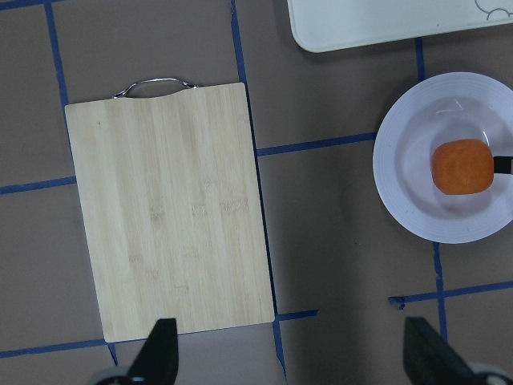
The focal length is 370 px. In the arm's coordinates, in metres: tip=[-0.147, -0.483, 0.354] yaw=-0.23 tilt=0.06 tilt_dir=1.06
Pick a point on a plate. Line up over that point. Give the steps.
Plate: pixel (454, 106)
Where the gripper would land: (265, 221)
Error right in the image ≈ 0.251 m
Error up in the image ≈ 0.150 m
Image right, in the arm's axes = (cos(yaw), sin(yaw)) = (cos(-0.23), sin(-0.23)) = (0.974, -0.228)
Image up, in the arm's axes = (-sin(yaw), cos(yaw)) = (0.228, 0.974)
Move = error right × image right + error up × image up = 0.251 × (0.974, -0.228) + 0.150 × (0.228, 0.974) = (0.279, 0.089) m
Target = tip + move = (-0.147, -0.483) + (0.279, 0.089) = (0.132, -0.394) m
Length of the move = √(0.279² + 0.089²) = 0.293 m
Already lined up (within 0.02 m)? 0.293 ≥ 0.02, so no
